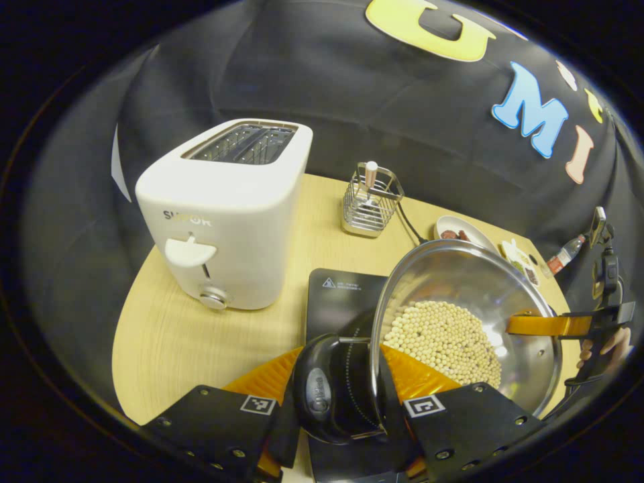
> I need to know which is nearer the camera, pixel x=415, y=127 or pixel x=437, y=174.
pixel x=415, y=127
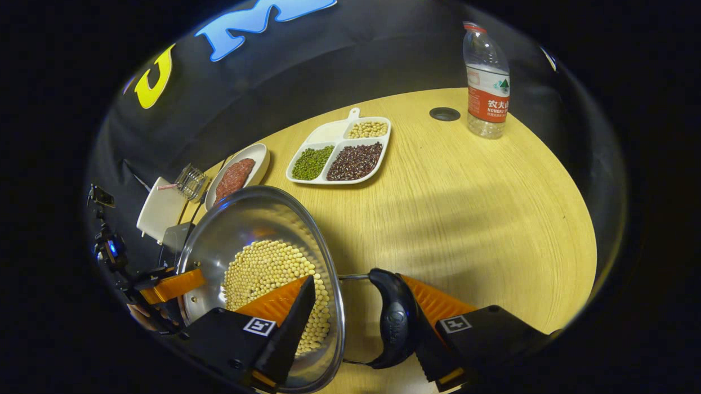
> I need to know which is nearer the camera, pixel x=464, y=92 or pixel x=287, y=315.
pixel x=287, y=315
